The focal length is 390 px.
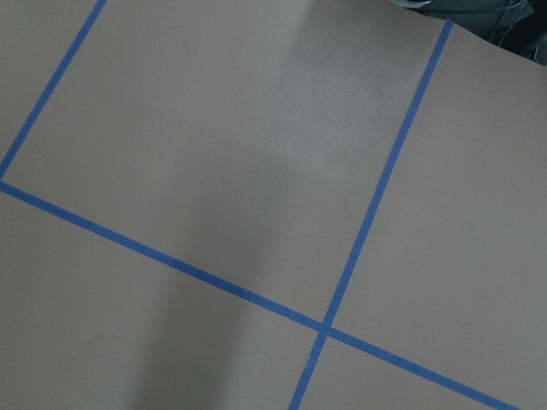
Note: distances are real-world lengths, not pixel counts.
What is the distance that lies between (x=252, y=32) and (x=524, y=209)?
1.273 ft

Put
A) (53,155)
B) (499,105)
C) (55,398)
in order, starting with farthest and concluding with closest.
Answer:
(499,105) > (53,155) > (55,398)

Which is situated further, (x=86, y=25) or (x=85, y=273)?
(x=86, y=25)

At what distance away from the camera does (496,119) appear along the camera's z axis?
0.479 m

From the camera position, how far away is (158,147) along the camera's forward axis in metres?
0.455

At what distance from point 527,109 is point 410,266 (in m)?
0.247

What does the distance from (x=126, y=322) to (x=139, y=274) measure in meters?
0.052

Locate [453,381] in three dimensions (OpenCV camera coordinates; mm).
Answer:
(196, 194, 429)

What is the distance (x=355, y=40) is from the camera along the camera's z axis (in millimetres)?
487

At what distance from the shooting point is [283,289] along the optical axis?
43.6 cm

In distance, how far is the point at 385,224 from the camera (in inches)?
17.81

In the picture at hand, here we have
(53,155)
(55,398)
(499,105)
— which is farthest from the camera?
(499,105)

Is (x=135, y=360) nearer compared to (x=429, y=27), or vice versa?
(x=135, y=360)

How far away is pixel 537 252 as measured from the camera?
0.455 meters

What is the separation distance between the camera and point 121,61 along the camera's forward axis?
46.9 centimetres

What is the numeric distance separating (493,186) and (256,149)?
283mm

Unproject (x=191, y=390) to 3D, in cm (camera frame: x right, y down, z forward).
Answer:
(-8.6, 19.8, 41.5)

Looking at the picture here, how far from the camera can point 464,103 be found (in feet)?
1.576

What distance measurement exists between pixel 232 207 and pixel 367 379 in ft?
0.784

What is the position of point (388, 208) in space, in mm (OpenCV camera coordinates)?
(133, 6, 455)

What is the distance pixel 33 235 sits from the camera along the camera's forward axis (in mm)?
433

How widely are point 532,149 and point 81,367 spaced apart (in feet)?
1.873
